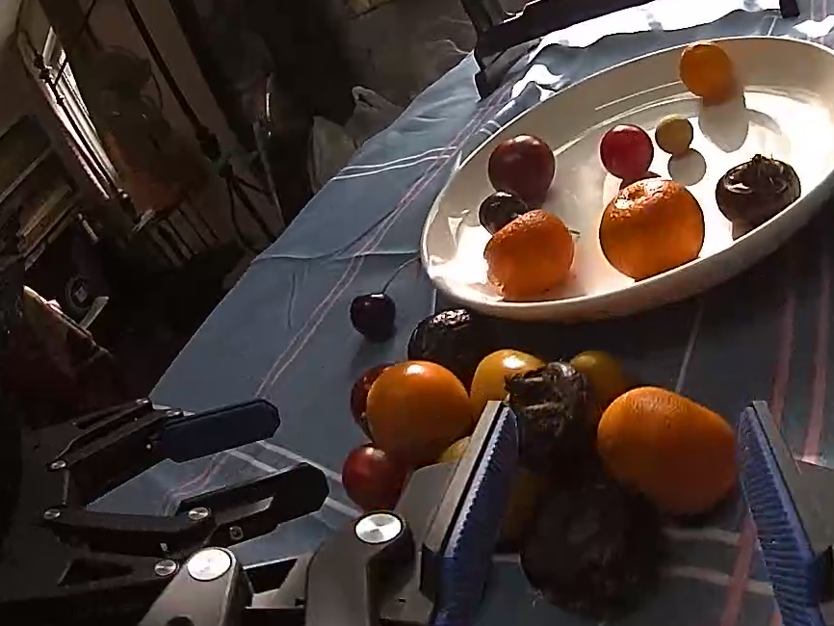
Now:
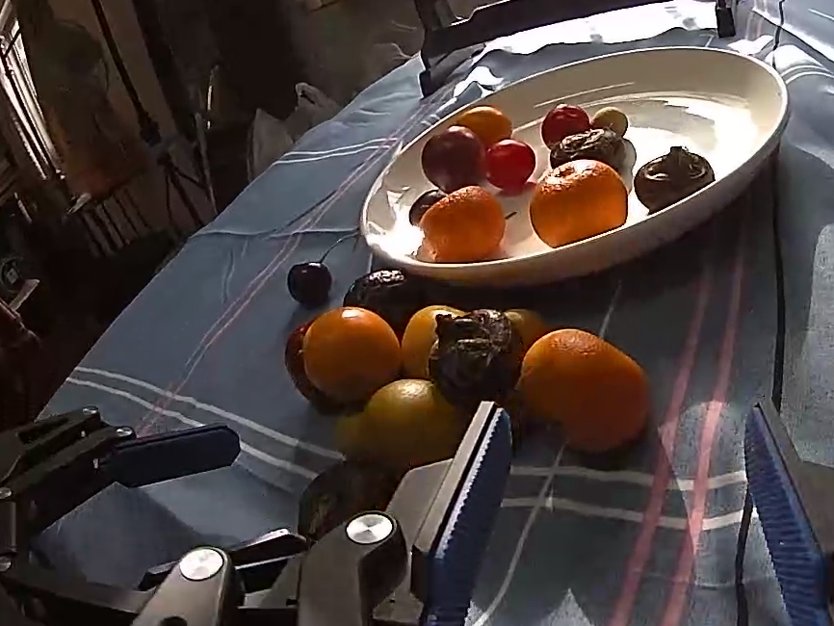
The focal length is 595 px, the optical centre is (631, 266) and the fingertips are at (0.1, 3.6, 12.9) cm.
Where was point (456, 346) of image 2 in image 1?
[525, 412]
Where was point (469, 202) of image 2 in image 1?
[534, 230]
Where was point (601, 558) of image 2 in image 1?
out of view
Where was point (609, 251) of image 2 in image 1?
[687, 282]
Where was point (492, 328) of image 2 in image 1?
[565, 389]
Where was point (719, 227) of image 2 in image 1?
[801, 243]
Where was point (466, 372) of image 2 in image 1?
[536, 440]
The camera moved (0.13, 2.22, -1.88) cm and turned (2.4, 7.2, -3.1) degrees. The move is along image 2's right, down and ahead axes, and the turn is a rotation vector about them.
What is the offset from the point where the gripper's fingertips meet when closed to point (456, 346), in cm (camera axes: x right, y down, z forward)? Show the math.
Same point in image 1: (525, 412)
Lens distortion: small
With the camera's turn undone = (525, 412) rotated by (-2.4, -7.2, 3.1) degrees = (435, 436)
Shift in y = 436 - 346 = 90 px
Pixels from centre = 436 - 266 = 170 px
Depth = (focal length × move down - pixels from centre × move ahead) / shift = (595 × 2.22 - 170 × (-1.88)) / 90 = (1320.9 - (-319.6)) / 90 = 1640.5 / 90 = 18.2 cm
Right of the camera ≈ -5.6 cm
Down from the camera ≈ 2.5 cm
From the fingertips = (right, down, depth) - fingertips = (-5.6, 2.5, 18.2) - (0.1, 3.6, 12.9) = (-5.7, -1.1, 5.3) cm
Would the fingertips close on that exact spot? no
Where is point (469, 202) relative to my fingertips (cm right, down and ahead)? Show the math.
Same point in image 1: (534, 230)
Lens distortion: small
With the camera's turn undone = (534, 230) rotated by (-2.4, -7.2, 3.1) degrees = (457, 247)
Shift in y = 247 - 202 = 45 px
Pixels from centre = 247 - 266 = -19 px
Depth = (focal length × move down - pixels from centre × move ahead) / shift = (595 × 2.22 - (-19) × (-1.88)) / 45 = (1320.9 - 35.72) / 45 = 1285.18 / 45 = 28.6 cm
Right of the camera ≈ -8.1 cm
Down from the camera ≈ -3.1 cm
From the fingertips = (right, down, depth) - fingertips = (-8.1, -3.1, 28.6) - (0.1, 3.6, 12.9) = (-8.2, -6.7, 15.7) cm
Would the fingertips close on that exact spot? no
